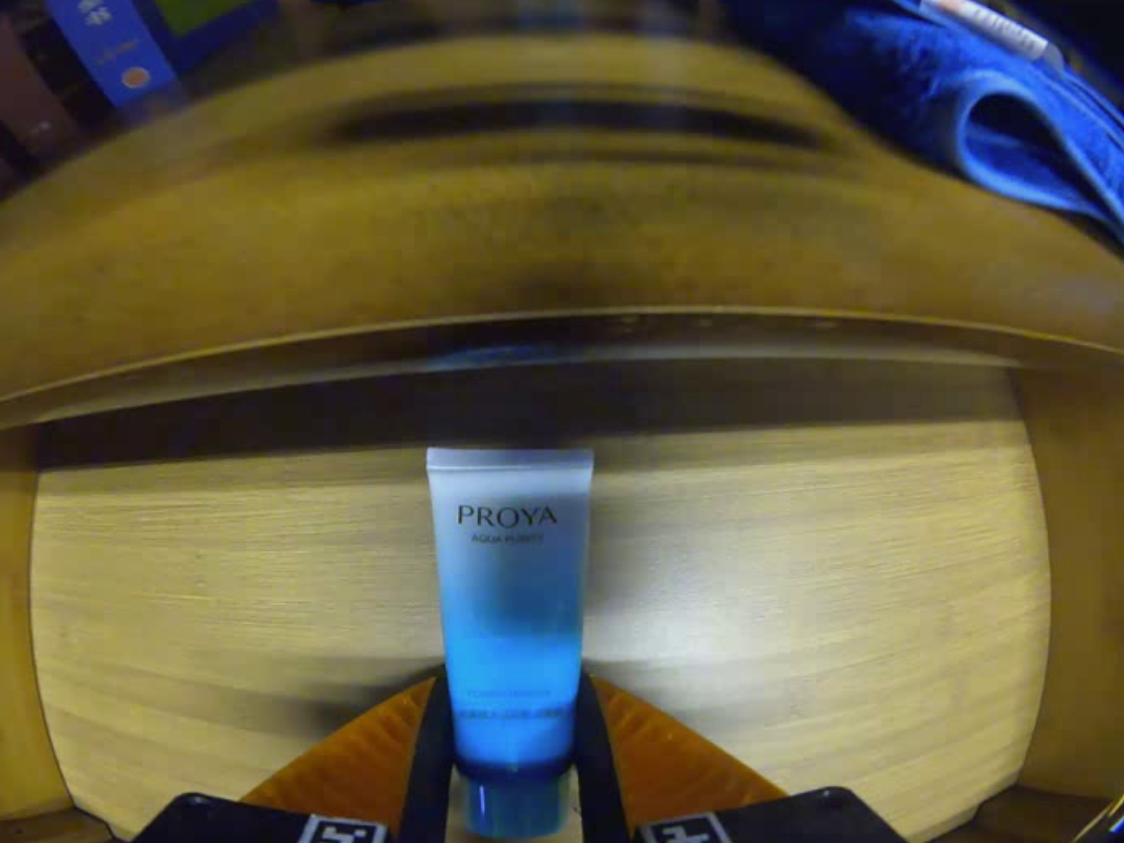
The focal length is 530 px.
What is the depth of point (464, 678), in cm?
11.4
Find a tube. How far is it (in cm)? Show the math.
Location: (509, 603)
Endpoints: (443, 643), (581, 645)
Size in pixels = √((581 − 443)² + (645 − 643)²) = 138 px
Real size ≈ 3.0 cm
Depth = focal length × real size ÷ size in pixels = 530 × 3.0 ÷ 138 = 11.5 cm
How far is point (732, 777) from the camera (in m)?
0.081
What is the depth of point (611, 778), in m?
0.087
